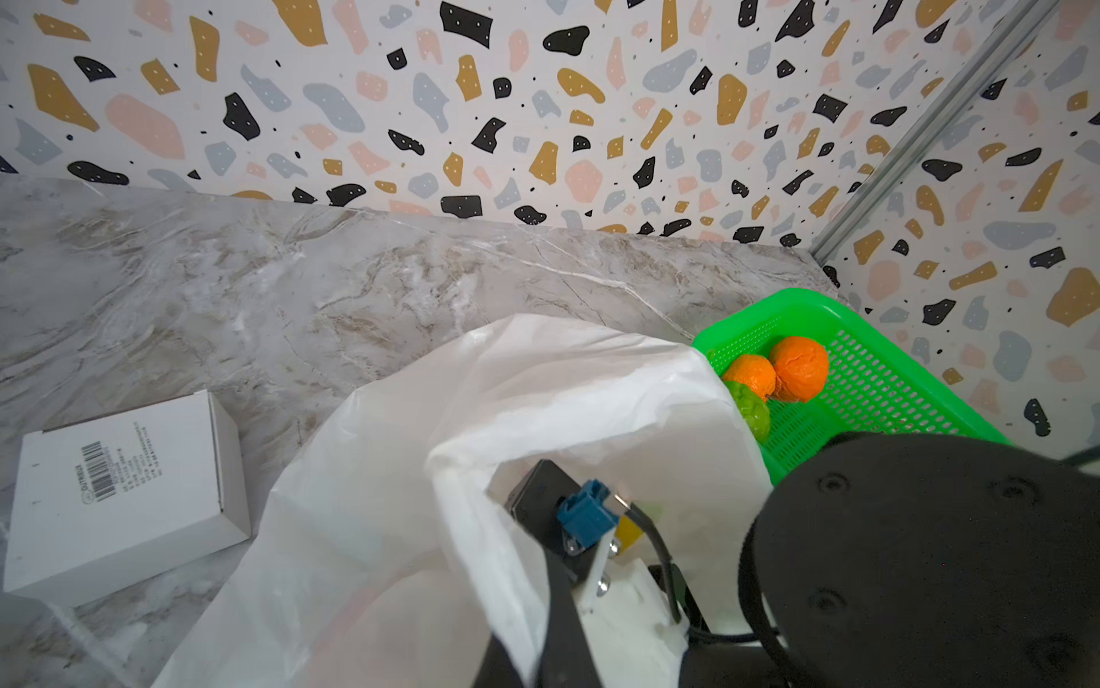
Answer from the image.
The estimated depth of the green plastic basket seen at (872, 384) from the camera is 0.43 m.
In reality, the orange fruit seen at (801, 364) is 0.06 m wide.
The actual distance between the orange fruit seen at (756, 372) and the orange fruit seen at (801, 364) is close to 0.06 m.
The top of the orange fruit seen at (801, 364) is 0.07 m above the work surface.
